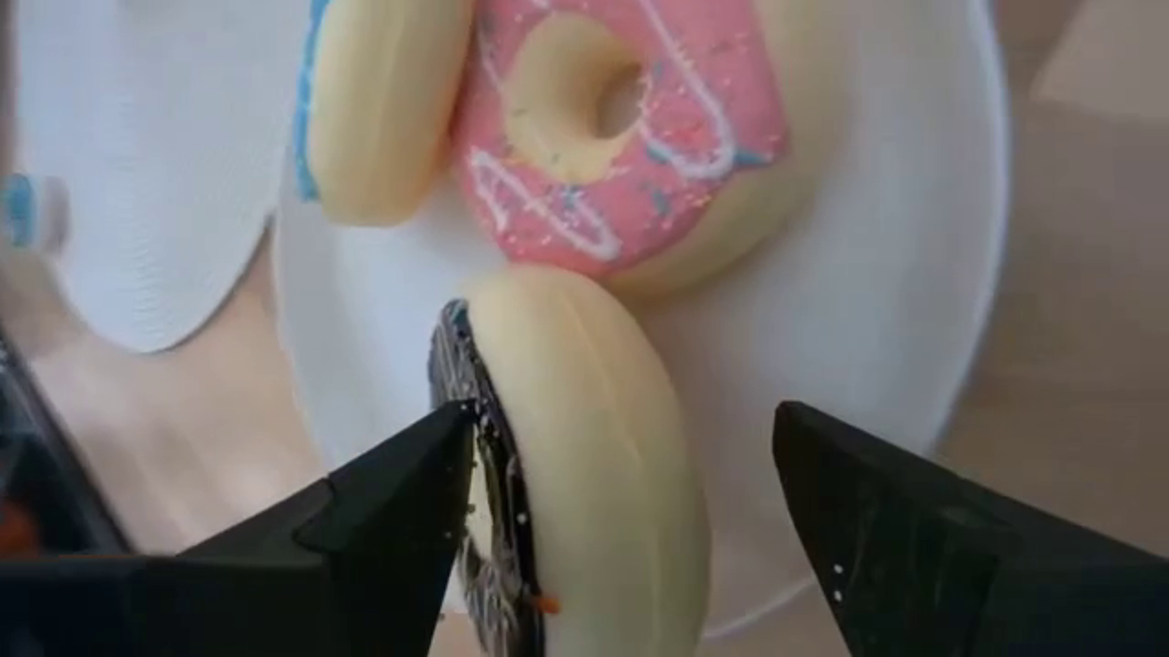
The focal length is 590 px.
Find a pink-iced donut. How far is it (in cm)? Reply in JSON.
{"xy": [634, 207], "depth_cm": 10.8}
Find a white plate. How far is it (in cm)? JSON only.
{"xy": [837, 325], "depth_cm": 10.7}
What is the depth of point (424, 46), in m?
0.114
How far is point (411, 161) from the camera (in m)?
0.126
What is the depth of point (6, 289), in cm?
47.3
